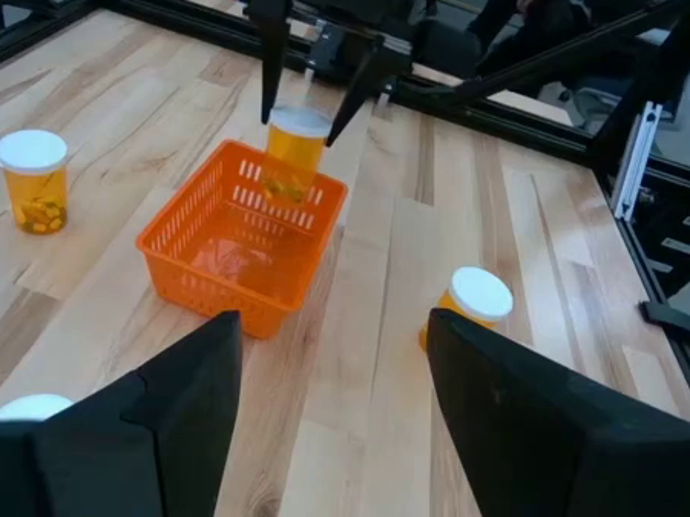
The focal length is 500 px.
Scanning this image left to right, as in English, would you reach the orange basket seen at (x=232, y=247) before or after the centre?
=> before
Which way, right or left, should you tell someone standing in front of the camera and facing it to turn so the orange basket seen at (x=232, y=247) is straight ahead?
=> right
